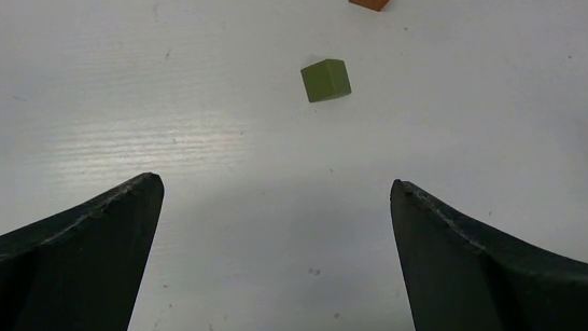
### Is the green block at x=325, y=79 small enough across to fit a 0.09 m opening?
Yes

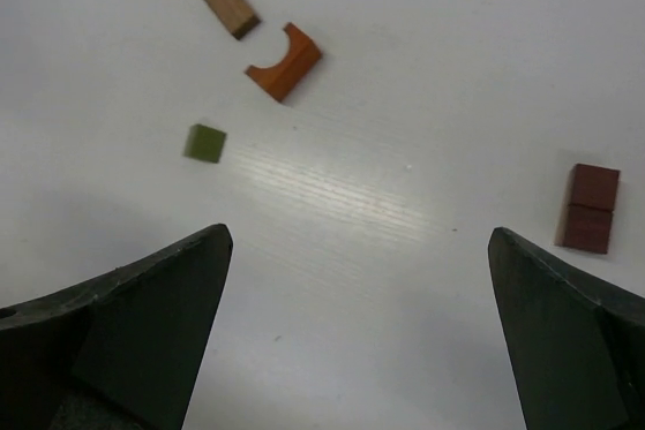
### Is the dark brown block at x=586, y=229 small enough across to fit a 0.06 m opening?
Yes

